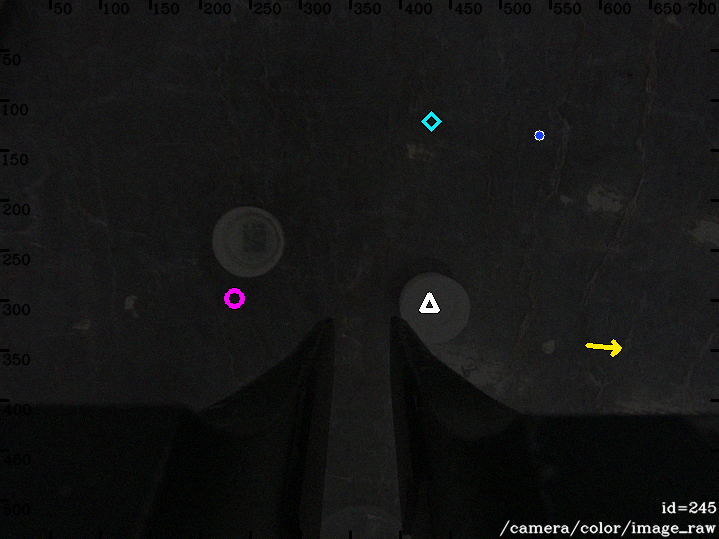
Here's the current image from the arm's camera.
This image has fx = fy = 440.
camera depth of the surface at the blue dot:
20 centimetres
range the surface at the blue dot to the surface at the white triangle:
9 centimetres
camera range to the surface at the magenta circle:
21 centimetres
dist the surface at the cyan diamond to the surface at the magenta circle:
12 centimetres
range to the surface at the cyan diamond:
20 centimetres
